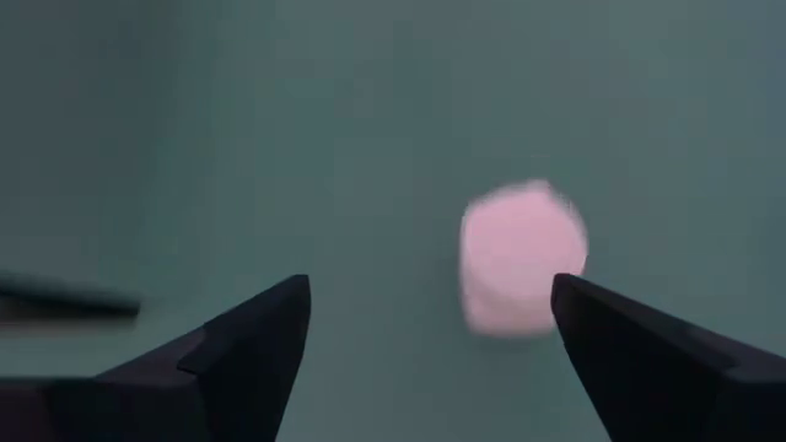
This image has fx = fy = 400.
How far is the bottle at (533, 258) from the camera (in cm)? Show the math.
Physical span ≈ 3.8 cm
Edges: (459, 258), (586, 258)
Span in the image = 586 - 459 = 127 px
Distance from the camera = focal length * physical span / span in the image = 400 * 3.8 / 127 = 12.0 cm
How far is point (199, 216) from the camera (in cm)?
23.7
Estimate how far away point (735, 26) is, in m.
0.23
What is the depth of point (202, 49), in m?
0.27
